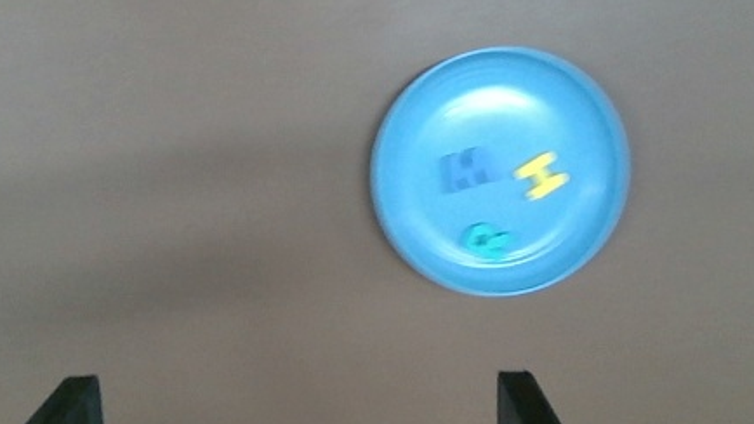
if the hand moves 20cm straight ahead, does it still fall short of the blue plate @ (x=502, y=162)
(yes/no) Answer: yes
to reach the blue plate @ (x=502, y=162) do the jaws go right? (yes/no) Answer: yes
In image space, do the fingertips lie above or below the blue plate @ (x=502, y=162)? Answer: below
